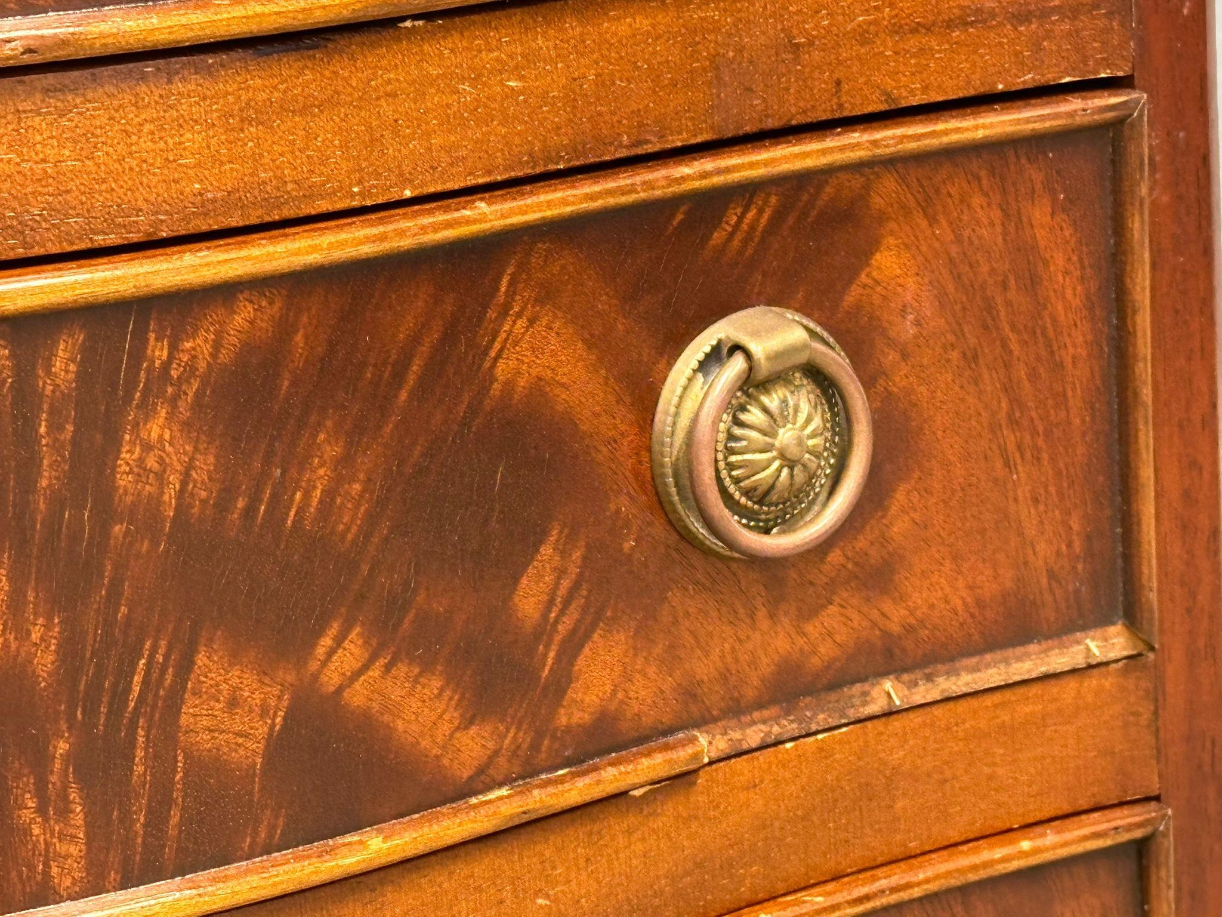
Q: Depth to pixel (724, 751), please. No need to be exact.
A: 51 centimetres
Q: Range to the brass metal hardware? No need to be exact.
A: 48 centimetres
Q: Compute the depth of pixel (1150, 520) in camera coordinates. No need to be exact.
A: 53 centimetres
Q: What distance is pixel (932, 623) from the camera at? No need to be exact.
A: 52 centimetres
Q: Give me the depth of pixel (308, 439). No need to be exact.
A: 46 centimetres
